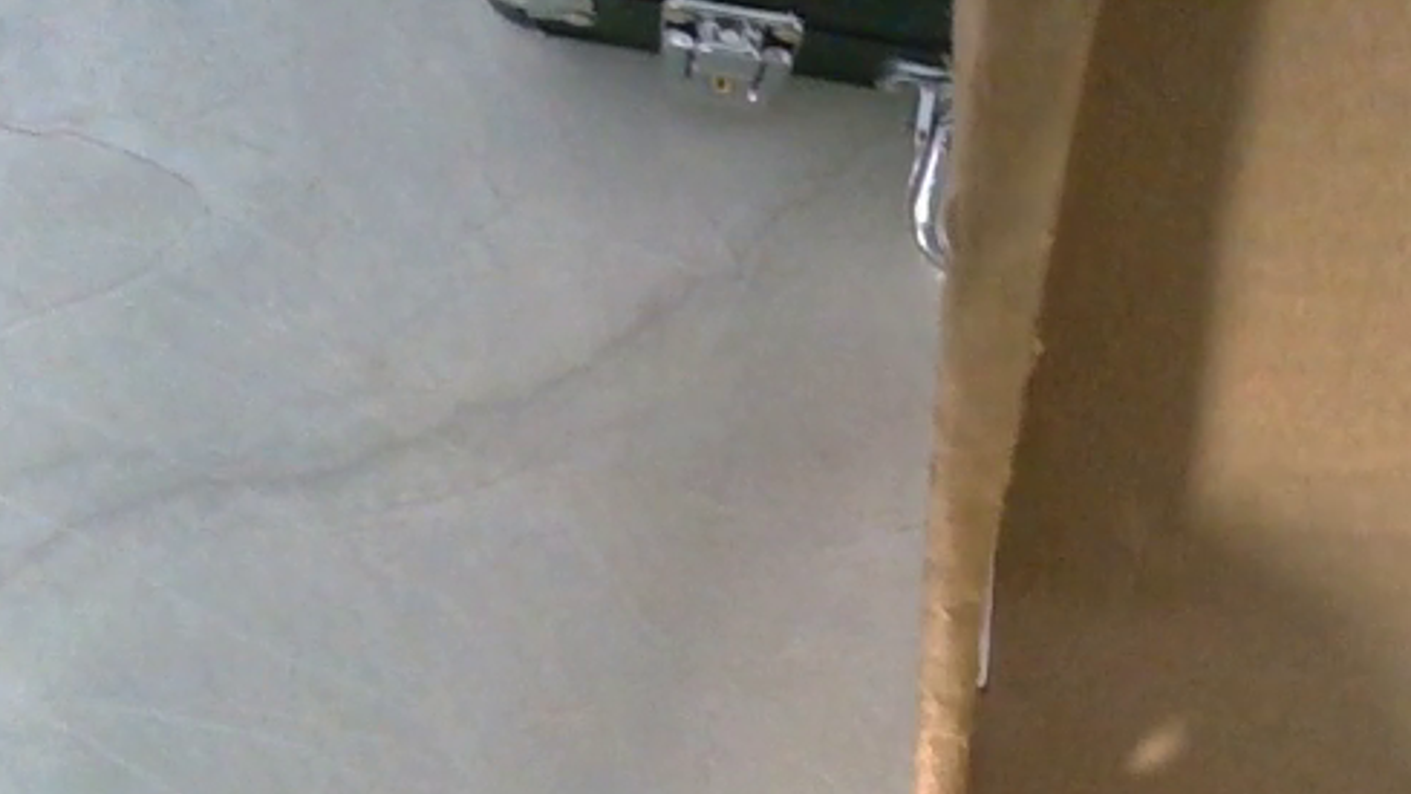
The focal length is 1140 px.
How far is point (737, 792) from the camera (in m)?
0.273
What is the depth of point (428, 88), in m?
0.248
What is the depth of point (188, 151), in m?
0.241
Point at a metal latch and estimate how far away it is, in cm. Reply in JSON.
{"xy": [731, 50], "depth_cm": 21.5}
